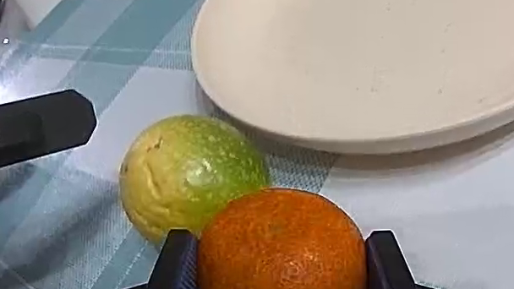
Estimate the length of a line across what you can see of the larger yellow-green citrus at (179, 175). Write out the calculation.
Physical size: about 4.5 cm
Edges: (126, 213), (241, 133)
Size in pixels = sqrt((241 - 126)^2 + (213 - 133)^2) = 140 px
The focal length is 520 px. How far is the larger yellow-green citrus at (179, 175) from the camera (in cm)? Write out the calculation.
Distance from the camera = focal length * physical size / size in pixels = 520 * 4.5 / 140 = 16.7 cm
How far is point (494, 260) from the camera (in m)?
0.139
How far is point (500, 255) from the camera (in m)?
0.139
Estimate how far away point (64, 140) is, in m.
0.155
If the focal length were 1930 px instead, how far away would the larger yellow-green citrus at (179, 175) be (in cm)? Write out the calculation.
Distance from the camera = focal length * physical size / size in pixels = 1930 * 4.5 / 140 = 62.0 cm
